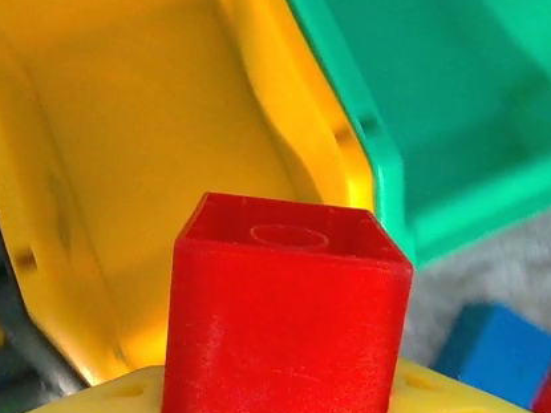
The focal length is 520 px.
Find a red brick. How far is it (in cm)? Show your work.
Position in the image: (283, 343)
Endpoints: (167, 342), (394, 368)
Apparent size = √((394 − 167)² + (368 − 342)²) = 228 px
Actual size ≈ 2.9 cm
Depth = focal length × actual size ÷ apparent size = 520 × 2.9 ÷ 228 = 6.6 cm
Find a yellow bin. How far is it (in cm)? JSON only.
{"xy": [64, 77], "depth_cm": 25.7}
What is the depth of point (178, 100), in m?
0.259
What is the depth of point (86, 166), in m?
0.248
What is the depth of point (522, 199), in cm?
22.7
